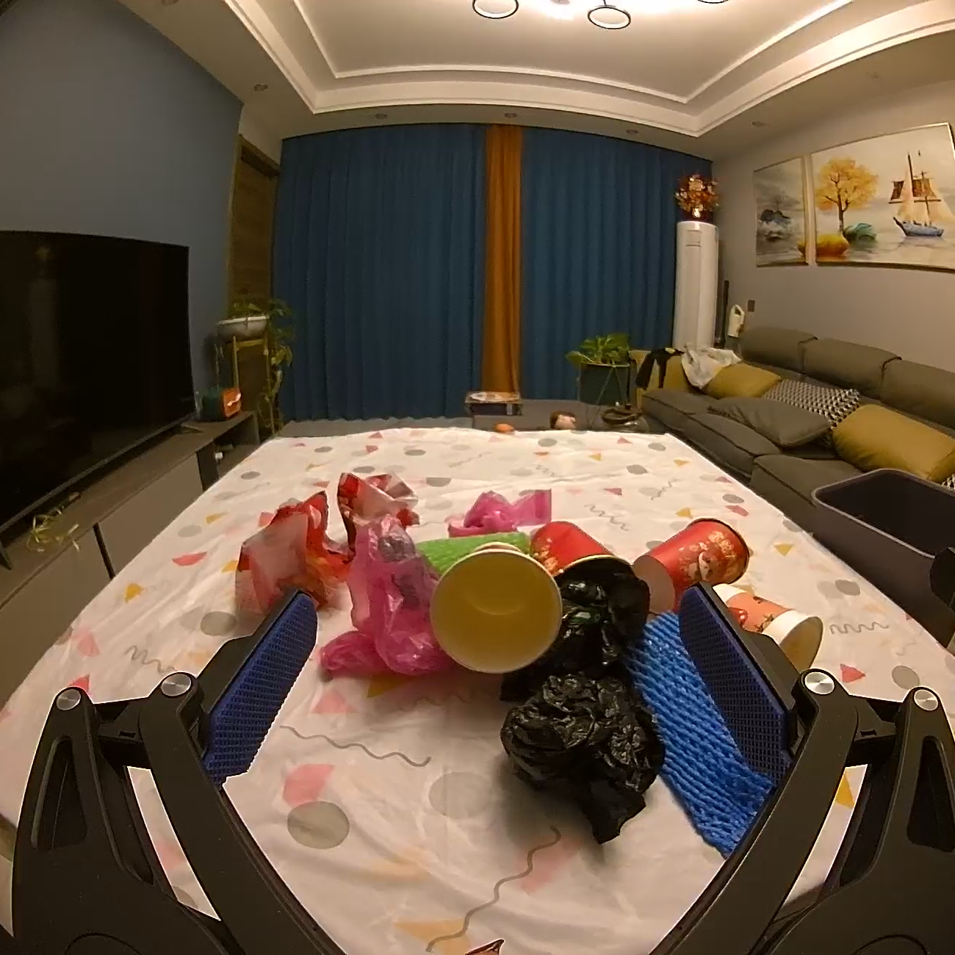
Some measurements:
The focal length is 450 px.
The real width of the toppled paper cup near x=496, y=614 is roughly 7 cm.
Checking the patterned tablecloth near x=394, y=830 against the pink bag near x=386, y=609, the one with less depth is the patterned tablecloth.
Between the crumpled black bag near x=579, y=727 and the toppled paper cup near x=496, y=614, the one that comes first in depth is the crumpled black bag.
